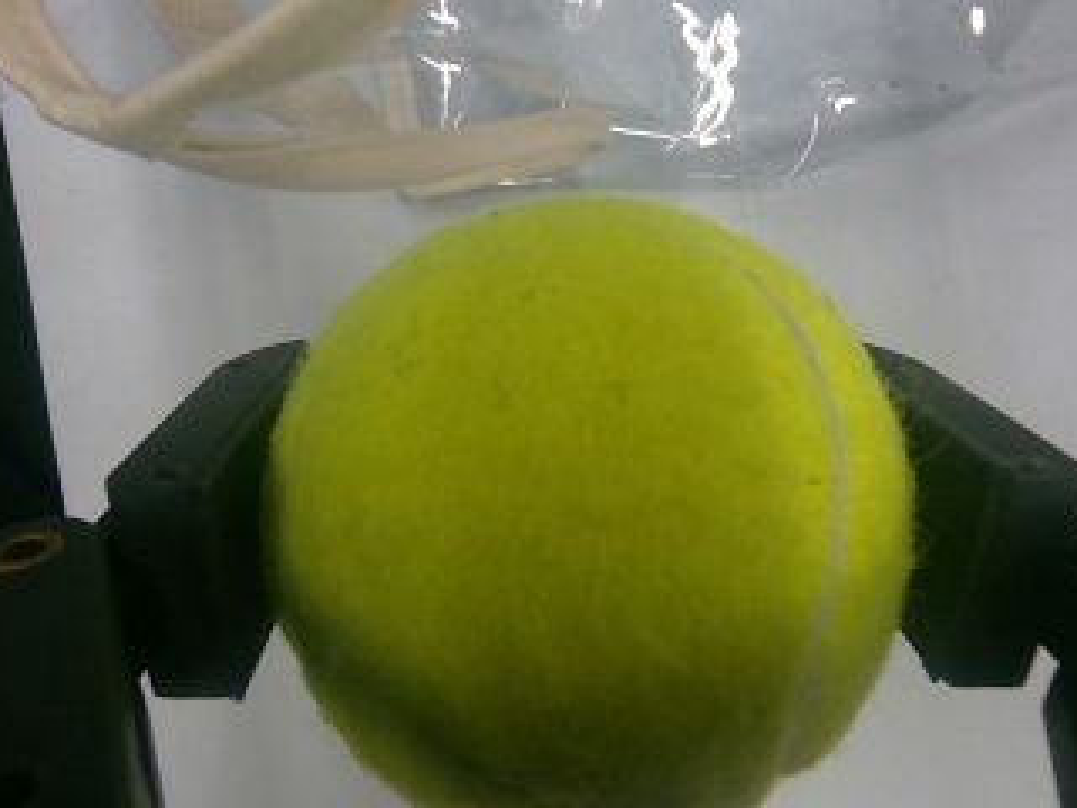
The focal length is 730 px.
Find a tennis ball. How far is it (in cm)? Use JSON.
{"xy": [594, 479], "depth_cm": 6.3}
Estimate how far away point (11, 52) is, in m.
0.099
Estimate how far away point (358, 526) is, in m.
0.068
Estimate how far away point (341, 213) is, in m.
0.244
